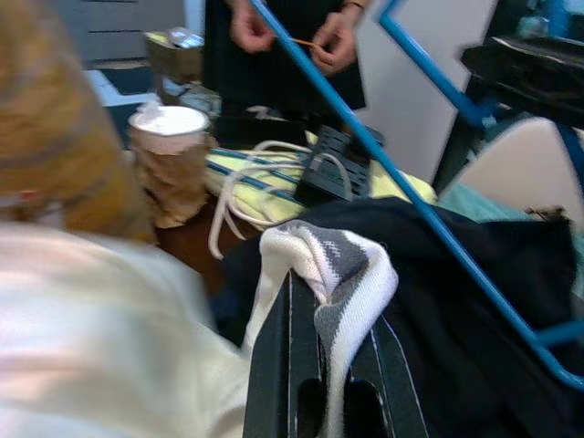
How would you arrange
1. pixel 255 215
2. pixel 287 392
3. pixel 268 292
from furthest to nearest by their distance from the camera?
pixel 255 215
pixel 268 292
pixel 287 392

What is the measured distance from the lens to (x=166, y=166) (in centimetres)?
42.6

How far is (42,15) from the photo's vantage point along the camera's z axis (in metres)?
0.256

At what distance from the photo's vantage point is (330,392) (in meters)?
0.068

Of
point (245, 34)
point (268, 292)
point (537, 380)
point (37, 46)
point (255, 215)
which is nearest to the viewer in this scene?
point (268, 292)

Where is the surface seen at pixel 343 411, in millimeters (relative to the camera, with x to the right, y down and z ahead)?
(9, 36, 68)

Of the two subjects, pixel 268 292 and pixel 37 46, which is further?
pixel 37 46

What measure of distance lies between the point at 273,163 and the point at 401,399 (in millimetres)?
508

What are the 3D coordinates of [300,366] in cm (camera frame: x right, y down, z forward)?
(0.1, 2.7, 6.7)

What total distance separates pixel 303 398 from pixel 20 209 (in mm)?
300

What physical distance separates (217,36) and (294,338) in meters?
0.834

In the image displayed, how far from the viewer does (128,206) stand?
14.47 inches

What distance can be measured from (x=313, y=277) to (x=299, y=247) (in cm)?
1.1

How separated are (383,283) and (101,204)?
0.318 metres

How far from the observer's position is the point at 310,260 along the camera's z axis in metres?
0.092

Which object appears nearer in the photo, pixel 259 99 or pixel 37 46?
pixel 37 46

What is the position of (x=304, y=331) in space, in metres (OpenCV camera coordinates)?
(0.002, 0.023, 0.074)

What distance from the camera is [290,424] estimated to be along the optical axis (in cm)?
6.1

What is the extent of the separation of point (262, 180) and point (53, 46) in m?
0.299

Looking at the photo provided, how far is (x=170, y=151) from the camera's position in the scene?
420 mm

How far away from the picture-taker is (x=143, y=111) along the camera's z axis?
1.400ft

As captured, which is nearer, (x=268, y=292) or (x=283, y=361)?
(x=283, y=361)

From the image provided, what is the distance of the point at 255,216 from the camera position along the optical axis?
462mm
